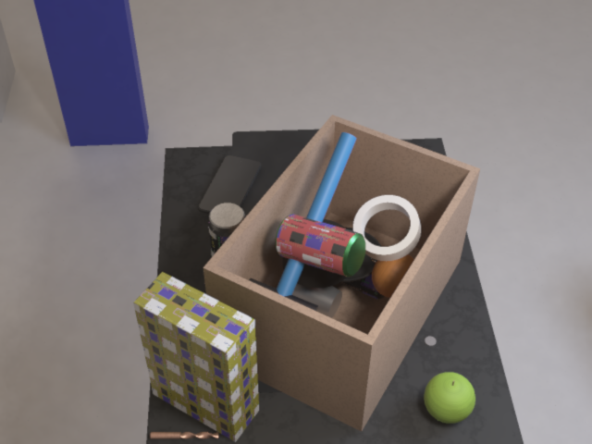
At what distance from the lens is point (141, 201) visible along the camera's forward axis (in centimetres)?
278.2

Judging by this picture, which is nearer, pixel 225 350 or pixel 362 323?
pixel 225 350

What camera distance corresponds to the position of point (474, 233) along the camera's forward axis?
269.2 centimetres

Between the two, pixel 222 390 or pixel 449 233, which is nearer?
pixel 222 390

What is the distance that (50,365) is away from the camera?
2.35m

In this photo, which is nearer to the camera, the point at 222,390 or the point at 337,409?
the point at 222,390

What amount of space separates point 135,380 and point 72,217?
0.67 meters

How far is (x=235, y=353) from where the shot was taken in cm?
109.9

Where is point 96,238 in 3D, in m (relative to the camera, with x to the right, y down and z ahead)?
(-0.626, 0.051, 2.670)

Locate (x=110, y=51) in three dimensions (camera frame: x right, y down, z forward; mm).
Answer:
(-584, -537, 2679)

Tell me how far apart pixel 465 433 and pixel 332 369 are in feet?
0.78

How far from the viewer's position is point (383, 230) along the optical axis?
151.0cm

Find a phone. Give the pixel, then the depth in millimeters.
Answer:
(230,183), 1594 millimeters

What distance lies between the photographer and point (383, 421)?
4.148ft

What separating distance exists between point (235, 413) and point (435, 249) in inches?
14.53

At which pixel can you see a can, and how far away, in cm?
[320, 245], 122.3 cm

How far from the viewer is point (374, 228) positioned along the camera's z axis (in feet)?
4.99

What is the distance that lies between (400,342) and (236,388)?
0.877ft

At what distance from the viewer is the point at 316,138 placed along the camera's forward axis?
1.36 metres
